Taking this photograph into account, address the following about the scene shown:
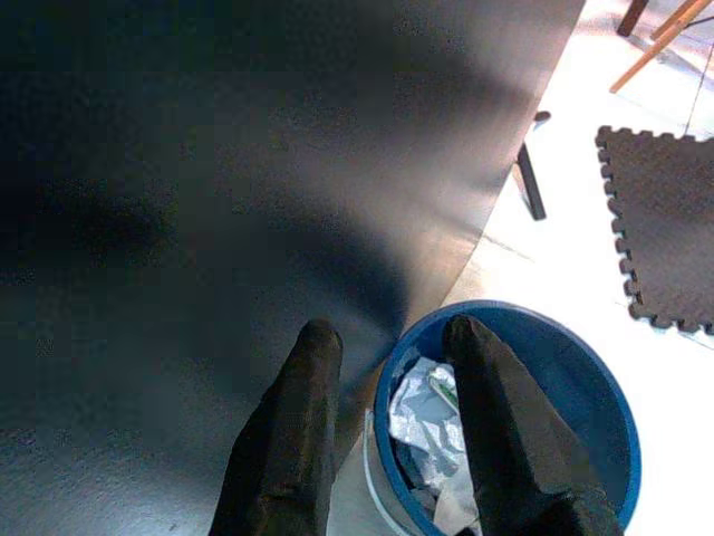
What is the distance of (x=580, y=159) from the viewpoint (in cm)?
102.7

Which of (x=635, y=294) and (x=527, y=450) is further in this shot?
(x=635, y=294)

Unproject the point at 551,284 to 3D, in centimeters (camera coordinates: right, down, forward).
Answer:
(36.1, 3.4, 85.1)

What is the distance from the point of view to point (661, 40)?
106.5 cm

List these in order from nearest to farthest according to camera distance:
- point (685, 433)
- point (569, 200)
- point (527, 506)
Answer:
point (527, 506) → point (685, 433) → point (569, 200)

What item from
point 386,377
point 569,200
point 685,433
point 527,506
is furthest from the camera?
point 569,200

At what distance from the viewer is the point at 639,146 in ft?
3.457

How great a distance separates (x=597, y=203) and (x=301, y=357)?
3.363 ft

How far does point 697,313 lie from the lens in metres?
0.831

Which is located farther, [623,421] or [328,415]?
[623,421]

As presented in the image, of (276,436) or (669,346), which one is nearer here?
(276,436)

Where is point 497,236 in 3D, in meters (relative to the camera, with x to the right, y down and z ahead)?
(0.272, -0.060, 0.899)

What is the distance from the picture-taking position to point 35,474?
0.100 metres

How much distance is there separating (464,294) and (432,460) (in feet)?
1.108

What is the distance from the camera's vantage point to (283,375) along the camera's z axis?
0.084 metres

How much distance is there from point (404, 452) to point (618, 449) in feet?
0.825

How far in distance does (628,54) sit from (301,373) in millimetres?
1536

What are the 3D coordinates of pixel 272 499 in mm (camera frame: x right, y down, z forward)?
(-12, 32, 62)

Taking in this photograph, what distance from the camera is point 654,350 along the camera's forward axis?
79.5 centimetres

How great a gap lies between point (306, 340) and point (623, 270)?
939mm

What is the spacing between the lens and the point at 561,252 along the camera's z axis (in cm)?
88.9

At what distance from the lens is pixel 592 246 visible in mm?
901

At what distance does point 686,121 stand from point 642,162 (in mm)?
239
